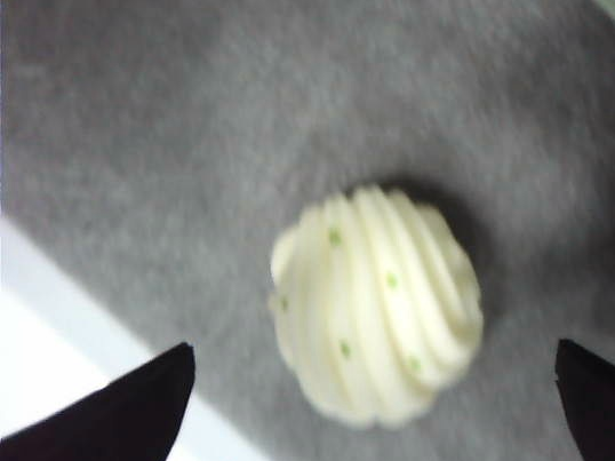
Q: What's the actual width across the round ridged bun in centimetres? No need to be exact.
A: Roughly 5 cm.
